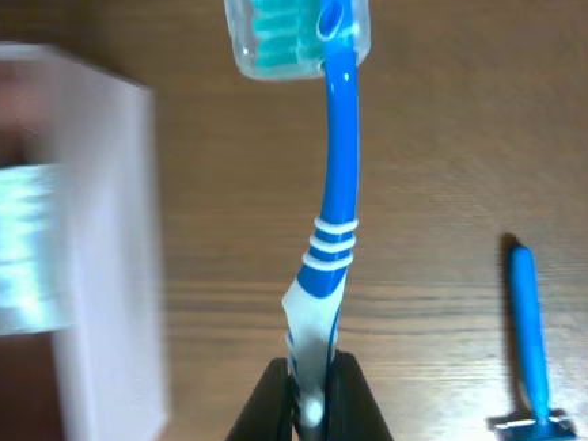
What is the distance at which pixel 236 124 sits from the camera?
24.4cm

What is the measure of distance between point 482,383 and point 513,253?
0.256 ft

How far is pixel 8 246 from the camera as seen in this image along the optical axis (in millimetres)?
224

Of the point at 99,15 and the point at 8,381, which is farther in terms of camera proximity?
the point at 8,381

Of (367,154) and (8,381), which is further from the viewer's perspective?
(8,381)

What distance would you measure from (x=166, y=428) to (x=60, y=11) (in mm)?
248

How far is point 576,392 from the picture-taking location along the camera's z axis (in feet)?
0.82

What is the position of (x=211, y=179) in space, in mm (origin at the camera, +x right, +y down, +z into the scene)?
(-46, -23, 248)

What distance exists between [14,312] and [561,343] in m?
0.30

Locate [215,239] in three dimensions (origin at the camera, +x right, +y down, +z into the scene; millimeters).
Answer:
(-45, 11, 252)

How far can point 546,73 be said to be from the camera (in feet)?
0.76

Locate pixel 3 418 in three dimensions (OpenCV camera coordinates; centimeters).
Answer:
(-17.9, 12.2, 26.9)

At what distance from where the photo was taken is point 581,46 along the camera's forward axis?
0.746 ft

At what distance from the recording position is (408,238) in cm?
24.5

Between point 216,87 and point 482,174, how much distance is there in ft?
0.50

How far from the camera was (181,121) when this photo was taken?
245 millimetres

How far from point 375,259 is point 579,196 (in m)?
0.12

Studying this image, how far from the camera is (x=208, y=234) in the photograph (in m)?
0.25

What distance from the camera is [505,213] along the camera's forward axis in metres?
0.24

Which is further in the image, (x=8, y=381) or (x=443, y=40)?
(x=8, y=381)

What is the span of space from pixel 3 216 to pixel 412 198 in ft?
0.70
